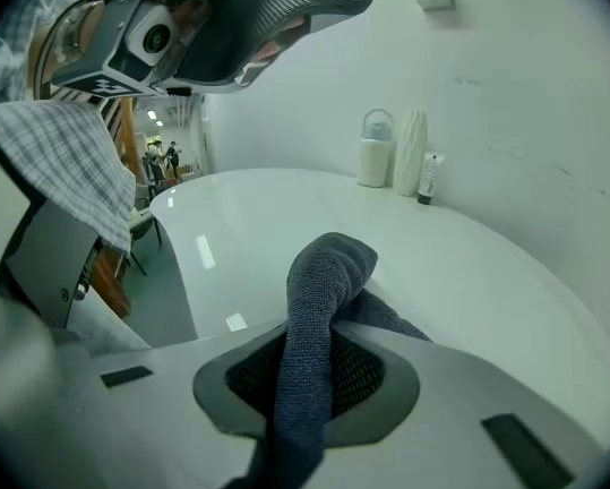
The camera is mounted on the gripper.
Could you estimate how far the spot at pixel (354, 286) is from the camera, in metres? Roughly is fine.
0.11 metres
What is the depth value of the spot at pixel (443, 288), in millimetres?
146 millimetres
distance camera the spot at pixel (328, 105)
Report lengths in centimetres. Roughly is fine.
52 centimetres
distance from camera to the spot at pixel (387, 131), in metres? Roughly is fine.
0.37 metres
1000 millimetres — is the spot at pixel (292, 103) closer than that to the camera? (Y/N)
Y
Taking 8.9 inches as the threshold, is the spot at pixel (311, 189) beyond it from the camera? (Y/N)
Y
